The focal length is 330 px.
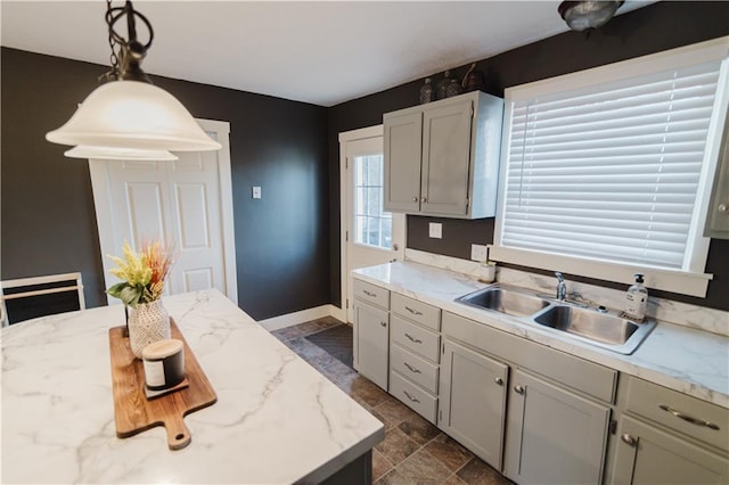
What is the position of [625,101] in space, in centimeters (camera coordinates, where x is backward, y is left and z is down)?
(-172, -137, -74)

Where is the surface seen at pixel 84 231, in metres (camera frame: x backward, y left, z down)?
(-2.52, 2.14, -0.08)

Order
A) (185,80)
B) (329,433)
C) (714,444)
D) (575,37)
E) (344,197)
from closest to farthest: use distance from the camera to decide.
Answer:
(329,433), (714,444), (575,37), (185,80), (344,197)

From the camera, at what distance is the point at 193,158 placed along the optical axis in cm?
291

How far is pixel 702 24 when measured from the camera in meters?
1.48

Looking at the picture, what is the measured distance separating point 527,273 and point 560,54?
52.7 inches

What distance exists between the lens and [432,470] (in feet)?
6.03

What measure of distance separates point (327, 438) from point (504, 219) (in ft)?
6.23

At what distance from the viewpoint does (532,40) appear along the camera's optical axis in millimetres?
2023

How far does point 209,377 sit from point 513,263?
1.94 meters

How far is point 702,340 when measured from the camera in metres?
1.44

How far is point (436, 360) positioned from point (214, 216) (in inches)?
92.4

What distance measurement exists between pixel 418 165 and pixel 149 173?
86.7 inches

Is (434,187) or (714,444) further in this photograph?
(434,187)

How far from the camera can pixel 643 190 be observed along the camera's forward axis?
1.70m

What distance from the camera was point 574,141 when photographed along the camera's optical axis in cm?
192

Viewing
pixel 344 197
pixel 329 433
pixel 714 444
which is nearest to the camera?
pixel 329 433

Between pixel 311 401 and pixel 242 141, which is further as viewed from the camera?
pixel 242 141

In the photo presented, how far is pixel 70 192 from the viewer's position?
244 centimetres

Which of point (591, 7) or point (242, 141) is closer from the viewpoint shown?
point (591, 7)

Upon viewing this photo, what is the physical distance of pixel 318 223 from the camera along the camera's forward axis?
12.6ft

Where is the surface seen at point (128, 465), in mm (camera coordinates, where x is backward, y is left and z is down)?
(-802, 576, 543)

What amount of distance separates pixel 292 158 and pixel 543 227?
251 cm
